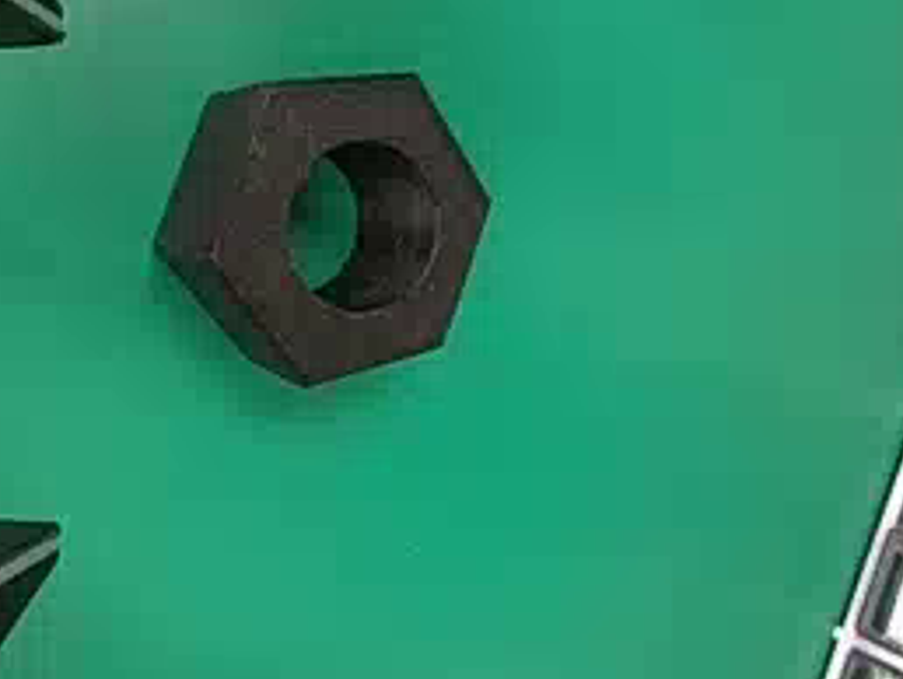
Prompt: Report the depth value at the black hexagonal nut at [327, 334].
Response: It's 21.6 cm away.

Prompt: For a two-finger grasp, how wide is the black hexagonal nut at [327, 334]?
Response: Probably around 9.8 cm.

